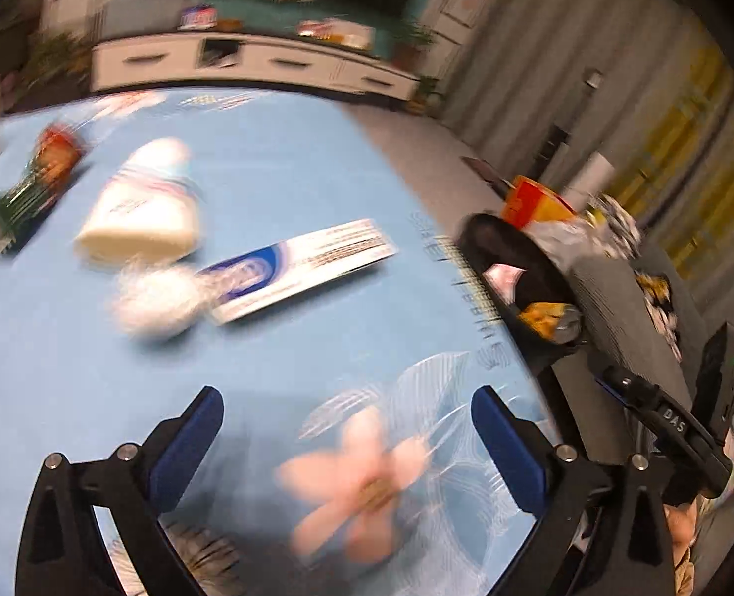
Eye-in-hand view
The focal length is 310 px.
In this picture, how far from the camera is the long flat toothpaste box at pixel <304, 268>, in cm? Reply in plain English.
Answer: From where the picture was taken, the long flat toothpaste box at pixel <304, 268> is about 18.9cm away.
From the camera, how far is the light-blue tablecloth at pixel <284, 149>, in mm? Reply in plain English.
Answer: Relative to the camera, the light-blue tablecloth at pixel <284, 149> sits at a depth of 306mm.
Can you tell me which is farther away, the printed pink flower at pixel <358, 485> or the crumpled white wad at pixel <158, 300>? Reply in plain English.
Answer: For the printed pink flower at pixel <358, 485> versus the crumpled white wad at pixel <158, 300>, the deeper object is the printed pink flower.
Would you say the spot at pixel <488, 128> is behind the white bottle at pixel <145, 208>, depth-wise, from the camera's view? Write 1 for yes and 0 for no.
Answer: 1
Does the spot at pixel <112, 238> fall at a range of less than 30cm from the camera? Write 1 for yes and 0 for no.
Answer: 1
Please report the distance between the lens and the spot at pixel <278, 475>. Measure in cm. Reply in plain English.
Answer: The camera sees the spot at pixel <278, 475> at a depth of 13.2cm.
